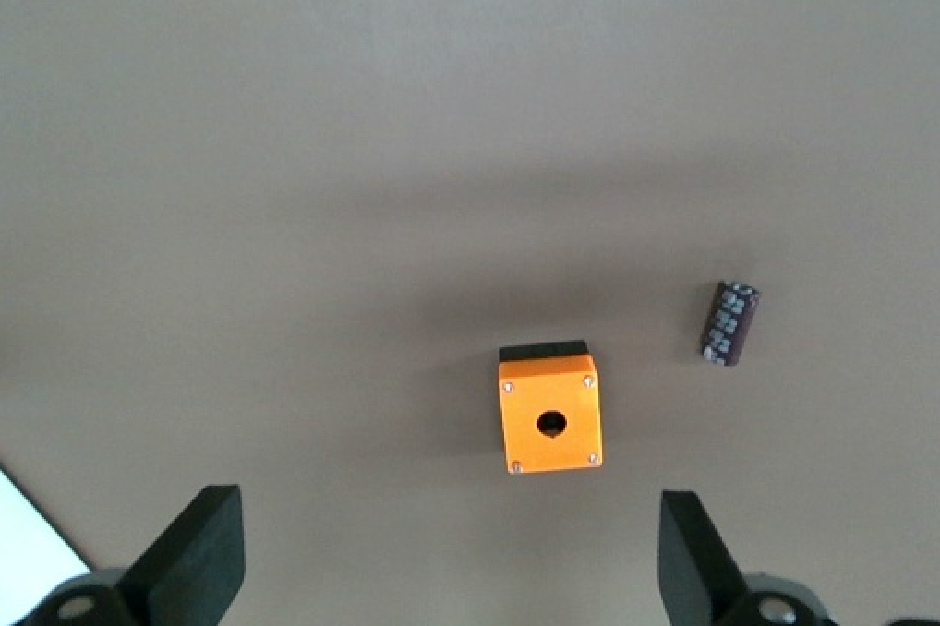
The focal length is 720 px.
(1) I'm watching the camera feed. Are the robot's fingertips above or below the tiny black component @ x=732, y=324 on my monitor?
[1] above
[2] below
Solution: [2]
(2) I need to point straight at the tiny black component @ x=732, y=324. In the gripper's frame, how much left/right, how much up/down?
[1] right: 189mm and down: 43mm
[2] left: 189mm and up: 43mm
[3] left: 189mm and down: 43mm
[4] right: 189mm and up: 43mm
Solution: [1]
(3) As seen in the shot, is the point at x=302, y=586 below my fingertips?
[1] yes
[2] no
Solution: [1]
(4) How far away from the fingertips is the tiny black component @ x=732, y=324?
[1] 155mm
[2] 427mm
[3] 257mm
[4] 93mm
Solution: [2]
